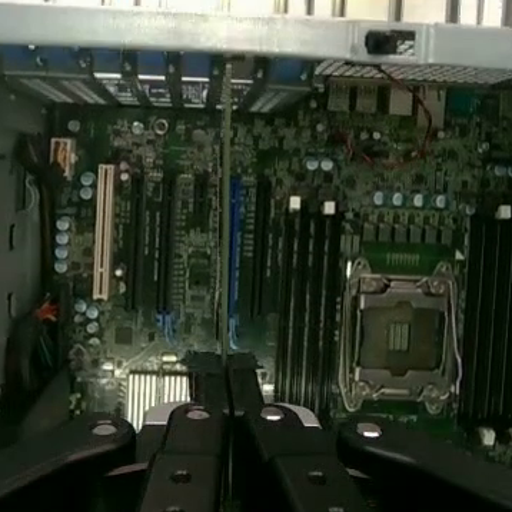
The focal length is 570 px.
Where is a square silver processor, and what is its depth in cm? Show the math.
Pixel: (398, 331)
Opposite edges: (398, 399), (404, 276)
Apparent size = √((404 − 398)² + (399 − 276)²) = 123 px
Real size ≈ 8.2 cm
Depth = focal length × real size / apparent size = 570 × 8.2 / 123 = 38.0 cm
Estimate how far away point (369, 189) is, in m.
0.372
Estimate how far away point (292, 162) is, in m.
0.371
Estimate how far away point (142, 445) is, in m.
0.103
